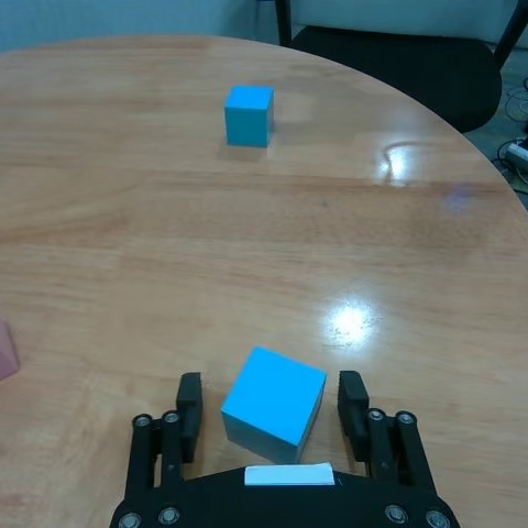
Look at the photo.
<question>Tell me if the block would slide into a 1cm opening without touching the sides. Return JSON.</question>
<answer>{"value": false}</answer>
<question>When you look at this picture and think about how far things are from the camera, which would you say is nearer, the block or the black chair? Return JSON.</question>
<answer>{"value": "block"}</answer>
<question>How long would a straight line from the black chair near [414, 56] to the block near [273, 402] be? Report lengths in centimetres. Roughly is fine. Return JSON.</question>
<answer>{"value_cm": 116}</answer>
